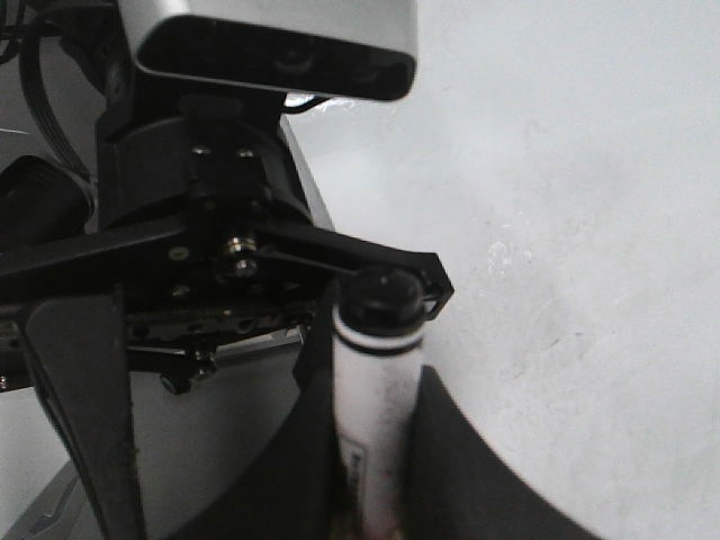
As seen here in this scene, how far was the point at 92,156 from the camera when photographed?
0.628 feet

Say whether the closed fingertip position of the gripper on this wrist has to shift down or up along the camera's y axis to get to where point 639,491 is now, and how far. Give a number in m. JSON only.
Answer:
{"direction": "down", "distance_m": 0.064}

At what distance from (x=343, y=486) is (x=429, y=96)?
370 millimetres

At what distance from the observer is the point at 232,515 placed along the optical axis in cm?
6.6

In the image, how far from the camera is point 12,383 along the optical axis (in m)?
0.226

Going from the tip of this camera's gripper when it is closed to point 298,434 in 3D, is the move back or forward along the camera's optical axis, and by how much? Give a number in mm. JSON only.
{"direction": "back", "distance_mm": 31}

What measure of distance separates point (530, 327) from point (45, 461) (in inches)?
13.87

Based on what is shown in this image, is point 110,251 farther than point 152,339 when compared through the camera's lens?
No

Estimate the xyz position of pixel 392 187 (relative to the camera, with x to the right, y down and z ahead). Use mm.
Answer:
(20, -53, 408)

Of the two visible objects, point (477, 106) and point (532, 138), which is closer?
point (532, 138)

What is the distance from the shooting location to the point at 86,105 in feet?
0.645

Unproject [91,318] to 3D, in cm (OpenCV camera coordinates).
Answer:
(-6.4, 1.4, 13.0)

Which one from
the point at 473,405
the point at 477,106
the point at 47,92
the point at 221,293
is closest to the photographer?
the point at 221,293

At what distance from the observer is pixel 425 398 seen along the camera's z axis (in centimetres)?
9.7

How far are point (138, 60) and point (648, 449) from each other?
0.777 ft

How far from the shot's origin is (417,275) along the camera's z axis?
18.6cm

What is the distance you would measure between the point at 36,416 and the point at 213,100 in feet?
1.199

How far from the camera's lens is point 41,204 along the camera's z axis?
14.11 inches

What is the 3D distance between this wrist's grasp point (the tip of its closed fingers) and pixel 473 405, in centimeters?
19.0

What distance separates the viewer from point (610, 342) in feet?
0.858

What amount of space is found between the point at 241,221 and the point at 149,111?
4.3 cm

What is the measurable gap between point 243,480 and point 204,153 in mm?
96

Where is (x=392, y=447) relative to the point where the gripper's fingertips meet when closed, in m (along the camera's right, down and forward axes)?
(0.004, -0.001, -0.027)

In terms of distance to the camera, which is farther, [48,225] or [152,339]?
[48,225]

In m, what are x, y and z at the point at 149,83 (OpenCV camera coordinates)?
(-0.058, -0.047, 0.150)

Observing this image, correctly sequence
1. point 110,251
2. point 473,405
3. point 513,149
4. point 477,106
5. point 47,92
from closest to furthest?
point 110,251 < point 47,92 < point 473,405 < point 513,149 < point 477,106

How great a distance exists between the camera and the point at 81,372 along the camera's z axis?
0.401 ft
